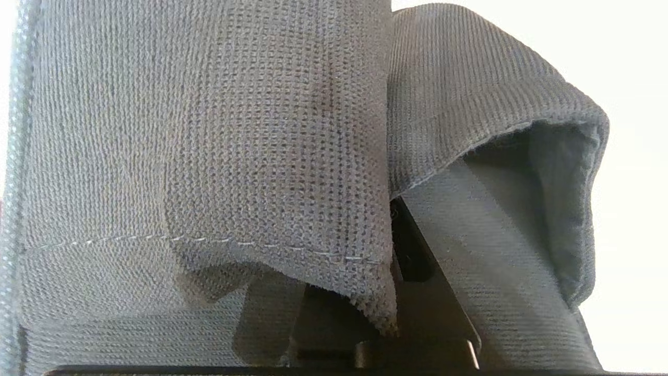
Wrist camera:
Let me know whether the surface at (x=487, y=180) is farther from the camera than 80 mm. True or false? true
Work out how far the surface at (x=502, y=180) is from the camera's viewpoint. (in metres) roughly 0.150 m
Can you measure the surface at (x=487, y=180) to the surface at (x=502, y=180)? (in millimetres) roughly 8 mm
